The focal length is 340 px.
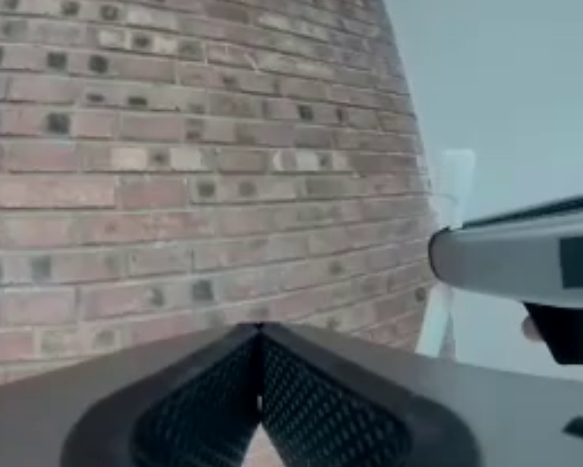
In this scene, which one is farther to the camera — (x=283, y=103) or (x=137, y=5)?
(x=283, y=103)

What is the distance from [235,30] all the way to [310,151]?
31.8 centimetres

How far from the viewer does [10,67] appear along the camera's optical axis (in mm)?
414

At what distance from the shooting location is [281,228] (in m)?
0.68

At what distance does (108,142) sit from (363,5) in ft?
2.88

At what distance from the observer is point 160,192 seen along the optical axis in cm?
55.4

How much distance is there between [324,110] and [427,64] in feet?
1.38

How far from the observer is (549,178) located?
0.72 m

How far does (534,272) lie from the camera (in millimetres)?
116

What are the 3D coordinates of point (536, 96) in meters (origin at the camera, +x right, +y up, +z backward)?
(0.603, 0.304, -0.705)

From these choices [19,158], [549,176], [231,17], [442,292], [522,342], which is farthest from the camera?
[522,342]

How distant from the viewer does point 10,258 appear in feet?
1.38

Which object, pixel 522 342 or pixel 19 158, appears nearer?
pixel 19 158

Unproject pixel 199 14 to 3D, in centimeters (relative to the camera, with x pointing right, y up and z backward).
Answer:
(-19.1, 45.6, -61.1)

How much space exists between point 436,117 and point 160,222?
2.667 feet

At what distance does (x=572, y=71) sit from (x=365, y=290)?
27.48 inches

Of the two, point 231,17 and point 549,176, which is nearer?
point 231,17

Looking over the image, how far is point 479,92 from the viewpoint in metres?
0.82

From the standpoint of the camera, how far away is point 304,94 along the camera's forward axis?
2.446 feet

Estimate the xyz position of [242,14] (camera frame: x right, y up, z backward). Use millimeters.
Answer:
(-106, 494, -673)

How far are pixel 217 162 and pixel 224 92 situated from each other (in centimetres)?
15.1

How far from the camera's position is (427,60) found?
3.020ft

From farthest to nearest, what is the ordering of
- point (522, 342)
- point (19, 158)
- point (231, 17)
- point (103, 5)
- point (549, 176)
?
point (522, 342) > point (549, 176) > point (231, 17) > point (103, 5) > point (19, 158)
